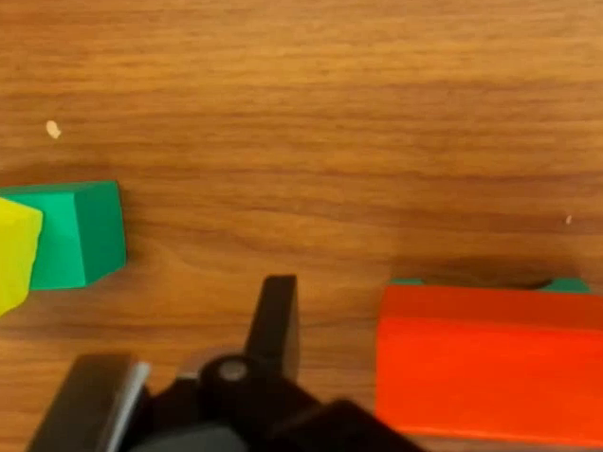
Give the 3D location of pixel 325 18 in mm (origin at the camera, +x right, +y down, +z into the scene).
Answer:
(8, -65, 217)

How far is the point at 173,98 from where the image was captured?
232mm

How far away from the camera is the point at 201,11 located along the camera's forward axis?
22.5 cm

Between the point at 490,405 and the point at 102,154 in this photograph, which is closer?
the point at 490,405

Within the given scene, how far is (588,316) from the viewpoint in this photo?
0.560 feet

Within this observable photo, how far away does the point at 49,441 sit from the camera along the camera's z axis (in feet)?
0.33

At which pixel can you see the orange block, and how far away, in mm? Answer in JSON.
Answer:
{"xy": [505, 370], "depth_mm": 170}

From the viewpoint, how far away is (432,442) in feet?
0.80

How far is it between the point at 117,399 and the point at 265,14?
0.15m

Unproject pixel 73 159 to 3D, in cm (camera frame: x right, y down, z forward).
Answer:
(-7.6, -2.2, 24.3)

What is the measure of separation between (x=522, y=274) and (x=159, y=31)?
0.14 metres

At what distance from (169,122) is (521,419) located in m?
0.14

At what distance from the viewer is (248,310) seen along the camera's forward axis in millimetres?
241

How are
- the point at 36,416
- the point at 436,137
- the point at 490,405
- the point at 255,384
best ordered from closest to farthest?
the point at 255,384
the point at 490,405
the point at 436,137
the point at 36,416

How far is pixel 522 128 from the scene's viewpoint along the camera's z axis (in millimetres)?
211

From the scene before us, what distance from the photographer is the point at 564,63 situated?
205 mm
